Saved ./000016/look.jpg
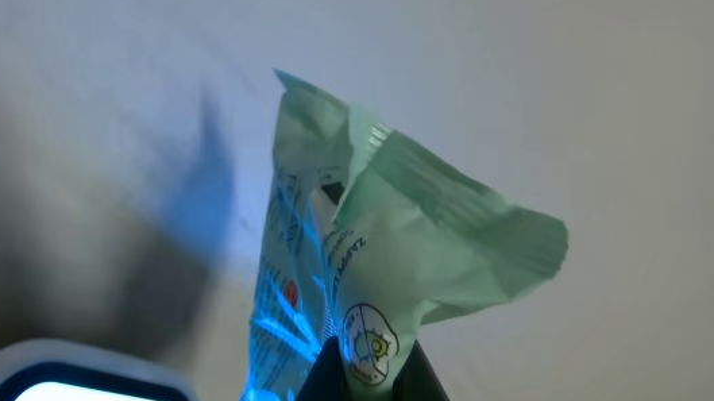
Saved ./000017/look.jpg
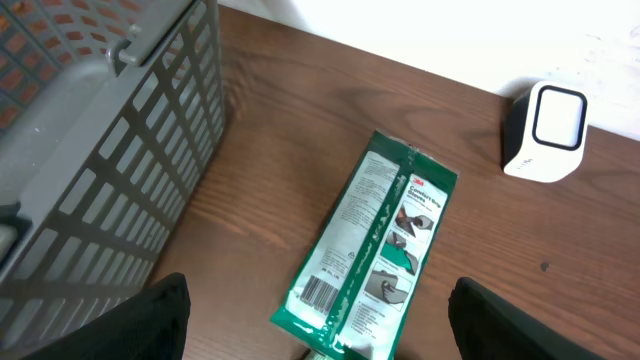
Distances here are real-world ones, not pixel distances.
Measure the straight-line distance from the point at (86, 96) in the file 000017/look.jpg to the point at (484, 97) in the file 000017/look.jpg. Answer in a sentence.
The point at (86, 96) in the file 000017/look.jpg and the point at (484, 97) in the file 000017/look.jpg are 59.7 centimeters apart.
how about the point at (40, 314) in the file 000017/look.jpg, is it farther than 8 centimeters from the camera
Yes
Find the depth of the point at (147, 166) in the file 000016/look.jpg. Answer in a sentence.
The camera depth at the point at (147, 166) in the file 000016/look.jpg is 15.8 centimeters.
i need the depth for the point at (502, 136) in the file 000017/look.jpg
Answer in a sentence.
The point at (502, 136) in the file 000017/look.jpg appears at a camera distance of 51.2 centimeters.
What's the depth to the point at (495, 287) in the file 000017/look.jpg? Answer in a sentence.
From where the picture was taken, the point at (495, 287) in the file 000017/look.jpg is about 42.4 centimeters away.
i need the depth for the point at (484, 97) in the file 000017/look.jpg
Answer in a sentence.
In camera coordinates, the point at (484, 97) in the file 000017/look.jpg has a depth of 53.6 centimeters.
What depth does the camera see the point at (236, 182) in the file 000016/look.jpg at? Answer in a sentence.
By my estimate, the point at (236, 182) in the file 000016/look.jpg is 17.3 centimeters from the camera.
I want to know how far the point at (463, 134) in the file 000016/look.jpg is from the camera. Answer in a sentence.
The estimated depth of the point at (463, 134) in the file 000016/look.jpg from the camera is 21.1 centimeters.
